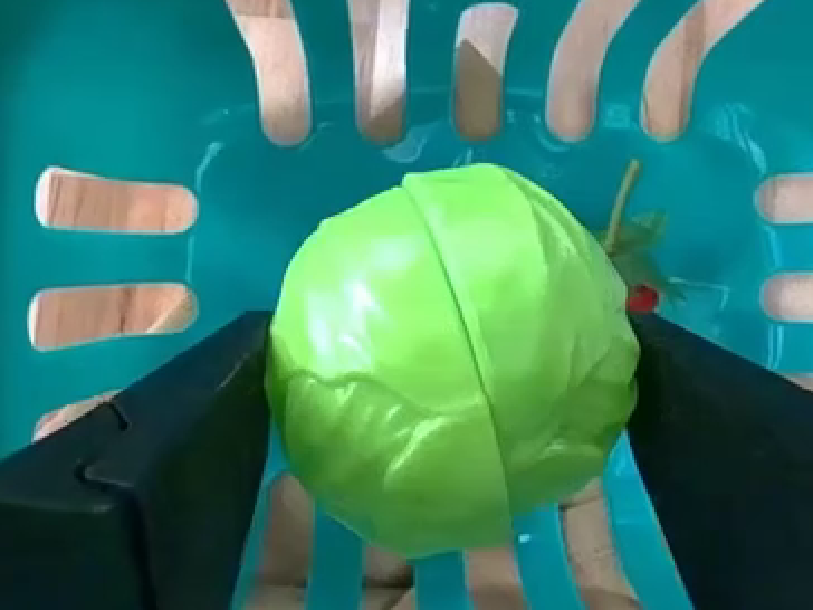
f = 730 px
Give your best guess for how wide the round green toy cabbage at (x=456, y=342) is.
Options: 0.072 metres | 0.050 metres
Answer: 0.050 metres
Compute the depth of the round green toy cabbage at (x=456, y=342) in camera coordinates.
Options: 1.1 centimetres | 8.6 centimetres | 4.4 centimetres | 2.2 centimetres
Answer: 8.6 centimetres
